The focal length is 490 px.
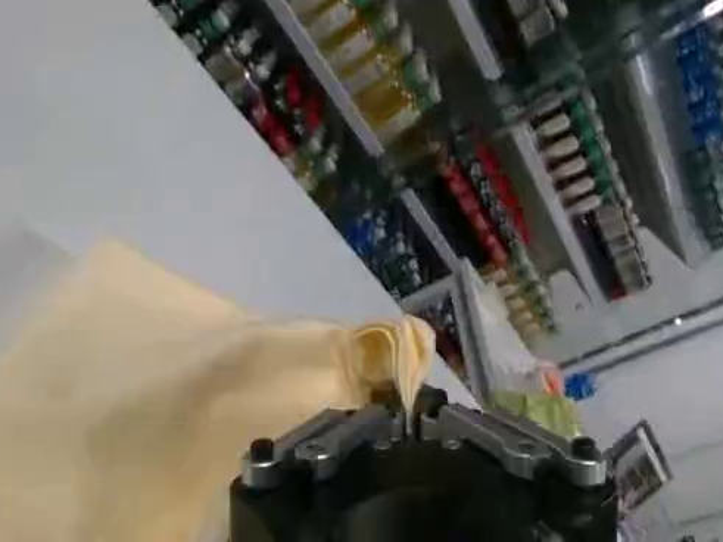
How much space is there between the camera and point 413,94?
1.26 meters

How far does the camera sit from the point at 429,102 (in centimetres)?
126.9

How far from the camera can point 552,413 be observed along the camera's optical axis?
0.96m

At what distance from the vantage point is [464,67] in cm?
147.3

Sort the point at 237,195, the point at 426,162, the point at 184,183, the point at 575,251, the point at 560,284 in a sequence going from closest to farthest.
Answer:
the point at 184,183
the point at 237,195
the point at 426,162
the point at 575,251
the point at 560,284

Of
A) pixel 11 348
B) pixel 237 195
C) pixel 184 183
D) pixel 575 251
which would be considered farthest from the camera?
pixel 575 251

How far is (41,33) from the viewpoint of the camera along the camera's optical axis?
0.31 m

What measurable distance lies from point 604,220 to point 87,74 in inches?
59.92

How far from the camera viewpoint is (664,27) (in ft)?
3.41

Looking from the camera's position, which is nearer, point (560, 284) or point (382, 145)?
point (382, 145)

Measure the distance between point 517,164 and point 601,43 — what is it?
585 millimetres

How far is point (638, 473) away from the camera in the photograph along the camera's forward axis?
960mm

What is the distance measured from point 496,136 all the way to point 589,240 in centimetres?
64.0

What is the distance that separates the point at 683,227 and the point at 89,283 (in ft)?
5.90

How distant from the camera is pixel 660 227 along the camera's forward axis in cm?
172.4

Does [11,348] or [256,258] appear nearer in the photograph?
[11,348]

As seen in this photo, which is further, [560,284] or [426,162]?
[560,284]

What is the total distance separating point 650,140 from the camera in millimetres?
1394

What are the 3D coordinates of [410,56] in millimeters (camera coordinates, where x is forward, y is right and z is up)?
(1230, 124, 542)

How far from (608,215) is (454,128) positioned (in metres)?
0.64

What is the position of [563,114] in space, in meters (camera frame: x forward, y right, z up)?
(1.313, 0.554, 0.430)

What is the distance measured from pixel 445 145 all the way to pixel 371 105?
0.23m

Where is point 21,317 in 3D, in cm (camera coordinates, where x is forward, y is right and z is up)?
(22.0, -15.1, -2.1)
